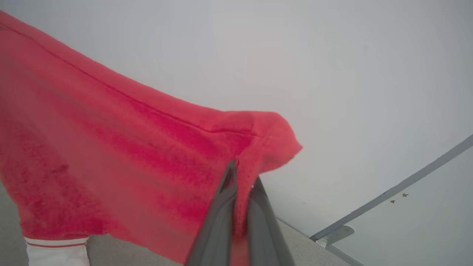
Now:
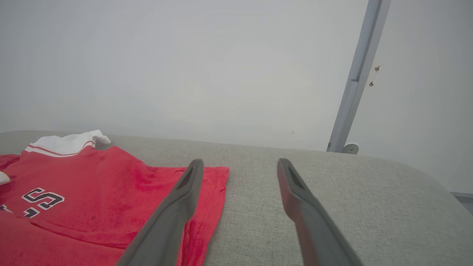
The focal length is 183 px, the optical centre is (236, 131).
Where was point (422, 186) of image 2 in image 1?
out of view
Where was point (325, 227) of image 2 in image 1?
on the gripper
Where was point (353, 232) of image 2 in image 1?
out of view
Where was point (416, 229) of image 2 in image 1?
out of view
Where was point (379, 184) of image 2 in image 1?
out of view
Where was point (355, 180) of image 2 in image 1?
out of view
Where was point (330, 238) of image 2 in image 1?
on the gripper
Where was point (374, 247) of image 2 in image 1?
out of view
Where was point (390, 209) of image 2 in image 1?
out of view
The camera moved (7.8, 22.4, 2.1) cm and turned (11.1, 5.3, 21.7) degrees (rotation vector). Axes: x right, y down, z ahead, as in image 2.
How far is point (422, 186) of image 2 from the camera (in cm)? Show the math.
In image 1: out of view, so can't triangulate
Depth ≈ 29.1 cm
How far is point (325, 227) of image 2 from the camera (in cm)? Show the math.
In image 1: it moves with the camera, so can't triangulate
Depth ≈ 6.4 cm
